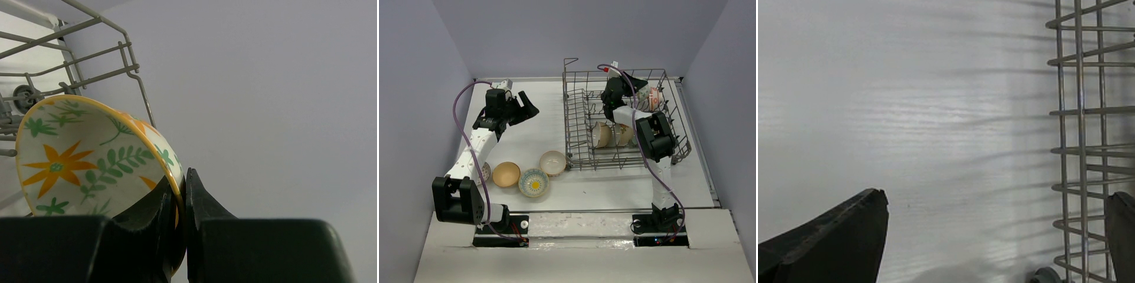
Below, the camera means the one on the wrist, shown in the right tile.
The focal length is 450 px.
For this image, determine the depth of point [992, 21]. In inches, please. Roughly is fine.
14 inches, roughly.
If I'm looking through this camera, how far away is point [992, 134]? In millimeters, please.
361 millimeters, roughly.
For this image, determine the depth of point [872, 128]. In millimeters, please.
Close to 324 millimeters.
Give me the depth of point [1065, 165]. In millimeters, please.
That's 382 millimeters.
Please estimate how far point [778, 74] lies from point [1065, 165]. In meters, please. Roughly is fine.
It comes to 0.23 meters.
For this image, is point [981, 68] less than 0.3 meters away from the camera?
No
